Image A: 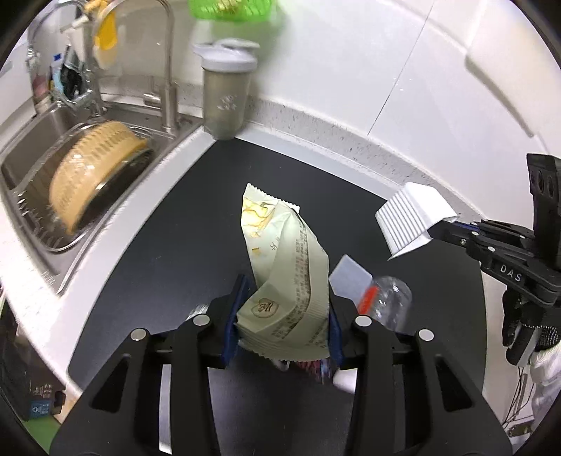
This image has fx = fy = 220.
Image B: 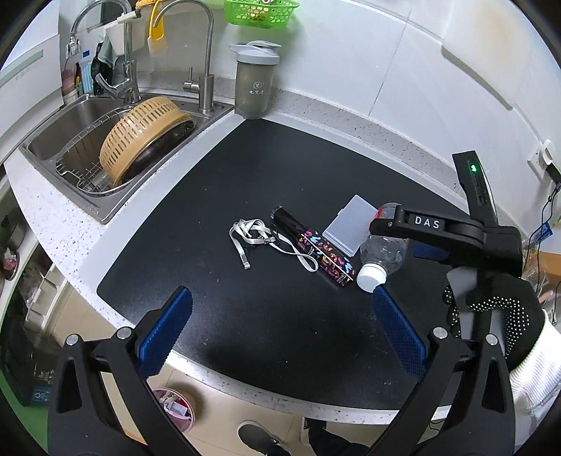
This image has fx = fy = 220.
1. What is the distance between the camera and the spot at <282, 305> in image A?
81 millimetres from the camera.
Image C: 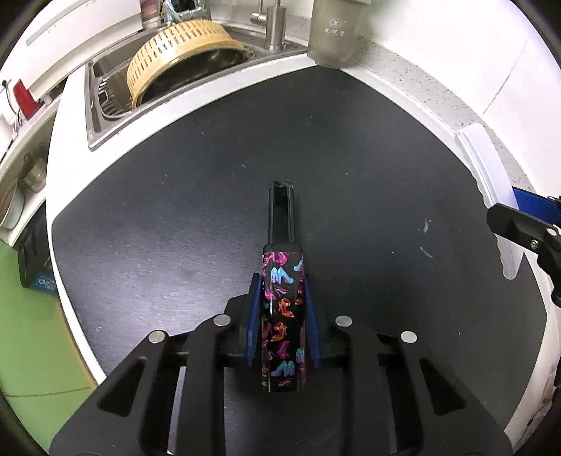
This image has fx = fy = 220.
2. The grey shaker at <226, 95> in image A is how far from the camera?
It's 281 millimetres away.
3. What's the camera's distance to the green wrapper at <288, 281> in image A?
86 millimetres, roughly.
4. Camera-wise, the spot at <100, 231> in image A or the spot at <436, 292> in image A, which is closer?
Should be the spot at <100, 231> in image A.
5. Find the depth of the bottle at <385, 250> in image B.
225 millimetres or so.
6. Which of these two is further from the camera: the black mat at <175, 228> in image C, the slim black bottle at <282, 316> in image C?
Farther: the black mat
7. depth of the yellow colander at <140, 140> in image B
Maybe 262 millimetres.
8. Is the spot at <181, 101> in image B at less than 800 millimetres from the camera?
yes
